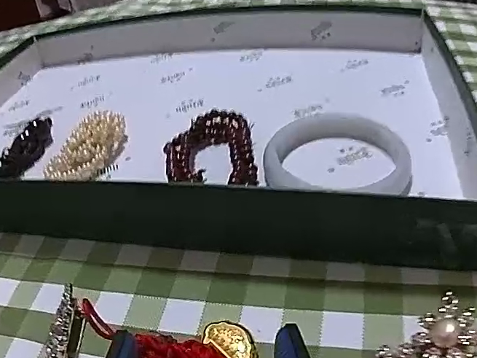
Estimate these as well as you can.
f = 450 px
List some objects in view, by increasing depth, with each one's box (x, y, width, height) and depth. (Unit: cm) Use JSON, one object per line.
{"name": "white jade bangle", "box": [263, 113, 149, 82], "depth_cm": 21.6}
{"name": "dark red bead bracelet", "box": [164, 109, 94, 77], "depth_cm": 22.2}
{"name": "pearl bracelet", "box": [44, 112, 83, 69], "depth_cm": 23.3}

